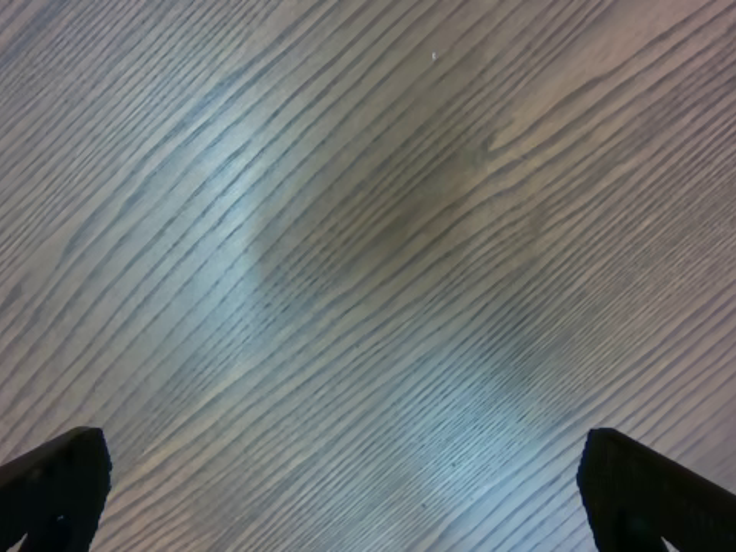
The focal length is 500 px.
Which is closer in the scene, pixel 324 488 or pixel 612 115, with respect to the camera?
pixel 612 115

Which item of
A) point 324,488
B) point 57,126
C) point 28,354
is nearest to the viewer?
point 57,126

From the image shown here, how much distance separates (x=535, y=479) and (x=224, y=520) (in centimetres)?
19.9

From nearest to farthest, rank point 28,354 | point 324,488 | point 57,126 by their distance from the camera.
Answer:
point 57,126 → point 28,354 → point 324,488

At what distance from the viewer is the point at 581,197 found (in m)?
0.289

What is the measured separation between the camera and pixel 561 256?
295mm

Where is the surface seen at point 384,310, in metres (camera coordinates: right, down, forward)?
(0.009, 0.020, 0.290)

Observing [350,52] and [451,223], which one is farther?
[451,223]

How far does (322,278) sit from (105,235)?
122 mm

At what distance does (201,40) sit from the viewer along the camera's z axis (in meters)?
0.249

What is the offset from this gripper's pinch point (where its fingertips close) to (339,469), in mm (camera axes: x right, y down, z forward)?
(-12, 85, 212)

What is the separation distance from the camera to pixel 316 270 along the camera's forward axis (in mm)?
280

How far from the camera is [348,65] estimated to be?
26.0 cm

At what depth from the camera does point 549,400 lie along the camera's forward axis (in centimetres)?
31.4

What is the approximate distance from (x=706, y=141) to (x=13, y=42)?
37.7 centimetres

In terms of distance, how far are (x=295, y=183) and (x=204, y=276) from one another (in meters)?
0.073

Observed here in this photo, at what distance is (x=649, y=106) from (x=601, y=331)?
0.131 meters

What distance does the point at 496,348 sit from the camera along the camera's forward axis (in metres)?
0.303

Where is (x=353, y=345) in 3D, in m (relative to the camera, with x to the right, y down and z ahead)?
(-0.009, 0.041, 0.292)

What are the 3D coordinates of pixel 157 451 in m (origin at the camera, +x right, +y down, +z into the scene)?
(-0.127, 0.106, 0.291)

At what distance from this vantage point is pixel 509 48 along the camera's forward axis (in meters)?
0.268

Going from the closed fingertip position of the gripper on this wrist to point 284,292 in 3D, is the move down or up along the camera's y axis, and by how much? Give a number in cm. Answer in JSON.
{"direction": "up", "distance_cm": 2.5}

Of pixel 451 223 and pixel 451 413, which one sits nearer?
pixel 451 223

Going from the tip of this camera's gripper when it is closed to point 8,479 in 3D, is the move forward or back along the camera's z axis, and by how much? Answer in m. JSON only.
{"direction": "back", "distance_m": 0.028}

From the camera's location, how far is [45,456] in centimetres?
7.5

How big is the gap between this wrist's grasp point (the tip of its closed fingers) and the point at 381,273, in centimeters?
19.4

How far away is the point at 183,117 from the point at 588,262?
24.1 centimetres
